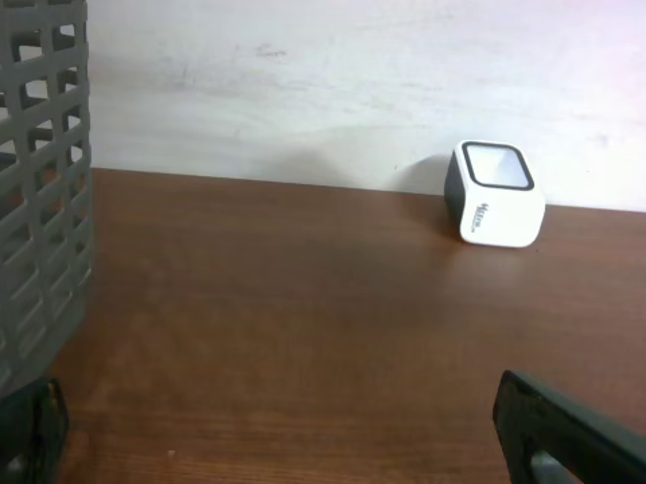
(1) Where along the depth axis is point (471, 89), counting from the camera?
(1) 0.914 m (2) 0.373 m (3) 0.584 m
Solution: 3
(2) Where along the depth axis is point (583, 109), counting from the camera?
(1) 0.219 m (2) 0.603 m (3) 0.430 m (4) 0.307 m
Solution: 2
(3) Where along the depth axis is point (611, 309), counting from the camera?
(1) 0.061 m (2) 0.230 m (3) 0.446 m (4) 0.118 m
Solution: 3
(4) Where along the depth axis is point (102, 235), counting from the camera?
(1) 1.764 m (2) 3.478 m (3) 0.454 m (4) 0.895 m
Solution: 3
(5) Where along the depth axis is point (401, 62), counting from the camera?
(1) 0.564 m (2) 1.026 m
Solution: 1
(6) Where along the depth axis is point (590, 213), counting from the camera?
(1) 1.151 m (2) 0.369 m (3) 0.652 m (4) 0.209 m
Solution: 3
